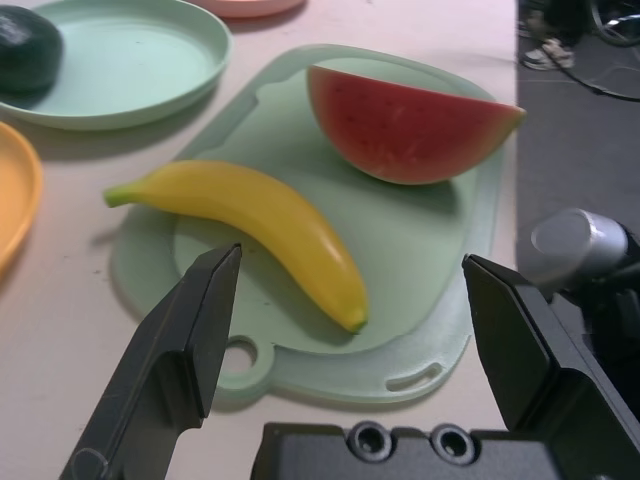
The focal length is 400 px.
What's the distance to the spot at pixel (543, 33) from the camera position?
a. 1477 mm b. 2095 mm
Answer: b
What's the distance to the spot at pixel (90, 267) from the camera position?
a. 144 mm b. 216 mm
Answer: b
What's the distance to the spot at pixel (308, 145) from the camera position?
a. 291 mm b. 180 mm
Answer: a
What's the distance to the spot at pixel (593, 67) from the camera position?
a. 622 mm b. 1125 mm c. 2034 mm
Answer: c
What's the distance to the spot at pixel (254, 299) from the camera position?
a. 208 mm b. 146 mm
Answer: a
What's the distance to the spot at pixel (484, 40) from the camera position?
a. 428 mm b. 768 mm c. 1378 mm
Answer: a
